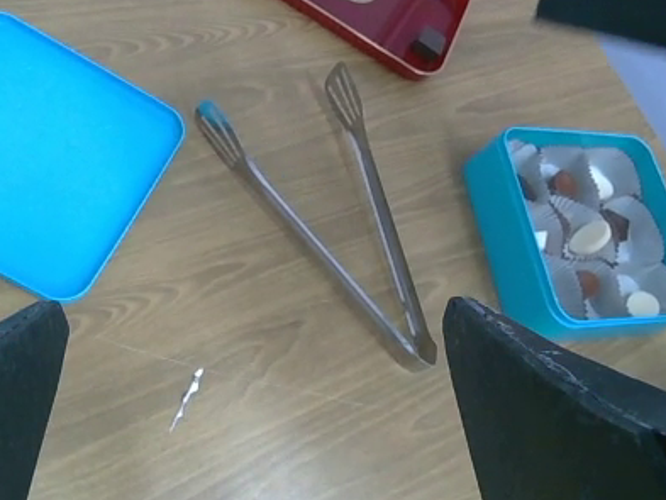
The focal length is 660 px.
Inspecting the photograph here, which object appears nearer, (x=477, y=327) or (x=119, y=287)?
(x=477, y=327)

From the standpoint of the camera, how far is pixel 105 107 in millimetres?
503

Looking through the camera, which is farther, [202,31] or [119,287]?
[202,31]

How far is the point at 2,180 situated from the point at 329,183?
26.1 centimetres

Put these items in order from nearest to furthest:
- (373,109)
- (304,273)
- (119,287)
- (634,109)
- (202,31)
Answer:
(119,287), (304,273), (202,31), (373,109), (634,109)

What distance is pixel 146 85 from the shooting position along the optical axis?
52.9cm

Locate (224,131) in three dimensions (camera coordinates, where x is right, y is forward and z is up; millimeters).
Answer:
(-89, 533, 97)

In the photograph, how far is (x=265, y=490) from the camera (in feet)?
1.464

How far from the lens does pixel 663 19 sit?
295 mm

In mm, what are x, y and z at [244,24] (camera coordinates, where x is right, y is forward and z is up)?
(-81, 598, 207)

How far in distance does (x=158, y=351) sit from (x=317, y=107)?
10.57 inches

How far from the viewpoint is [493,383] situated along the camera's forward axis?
0.407 ft

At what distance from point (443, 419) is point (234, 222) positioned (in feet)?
0.729

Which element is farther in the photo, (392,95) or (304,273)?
(392,95)

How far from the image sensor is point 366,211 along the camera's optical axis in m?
0.575

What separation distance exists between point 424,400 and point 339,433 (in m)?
0.079

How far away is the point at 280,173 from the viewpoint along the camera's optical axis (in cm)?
55.2

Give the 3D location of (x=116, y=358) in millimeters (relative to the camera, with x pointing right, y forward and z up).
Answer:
(-147, 436, -73)

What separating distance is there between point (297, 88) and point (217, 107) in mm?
88

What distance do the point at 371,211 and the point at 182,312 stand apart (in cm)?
19.5

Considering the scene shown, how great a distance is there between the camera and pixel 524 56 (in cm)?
74.8

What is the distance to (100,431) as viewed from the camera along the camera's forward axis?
0.415 m

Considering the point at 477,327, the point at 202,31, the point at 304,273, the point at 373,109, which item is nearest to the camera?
the point at 477,327
